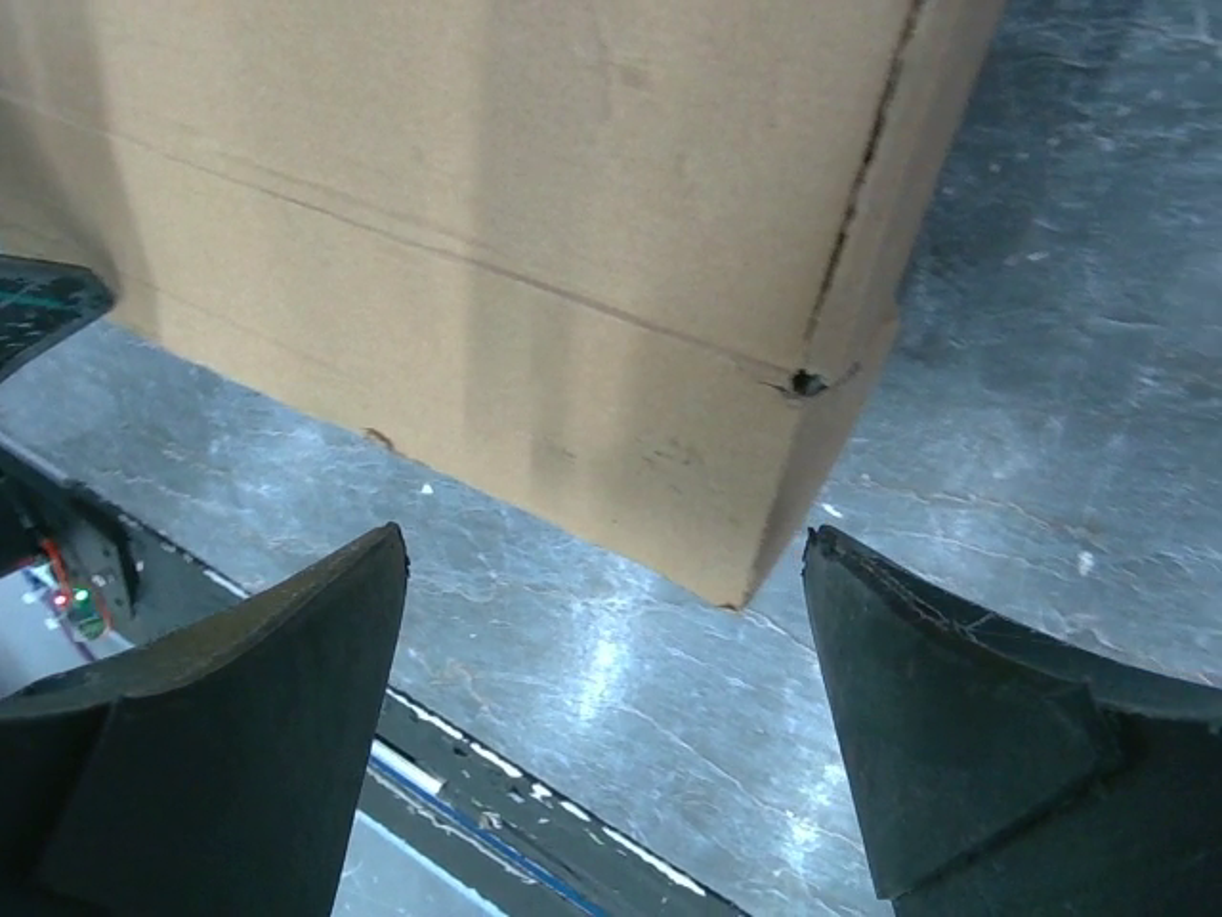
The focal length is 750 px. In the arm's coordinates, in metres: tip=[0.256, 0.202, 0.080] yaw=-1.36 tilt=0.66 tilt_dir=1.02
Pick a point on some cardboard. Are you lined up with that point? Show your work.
Cardboard: at (579, 249)
Going straight down, the gripper lands at: (611, 536)
Error right in the picture ≈ -0.004 m
Error up in the picture ≈ 0.057 m
Picture right, in the arm's axes = (cos(yaw), sin(yaw)) = (cos(-1.36), sin(-1.36)) = (0.209, -0.978)
Picture up, in the arm's axes = (-sin(yaw), cos(yaw)) = (0.978, 0.209)
Move = error right * picture right + error up * picture up = -0.004 * (0.209, -0.978) + 0.057 * (0.978, 0.209) = (0.055, 0.016) m
Target = tip + move = (0.256, 0.202) + (0.055, 0.016) = (0.311, 0.218) m
Length of the move = sqrt(0.055^2 + 0.016^2) = 0.057 m
Lined up (within 0.02 m)? 0.057 >= 0.02, so no
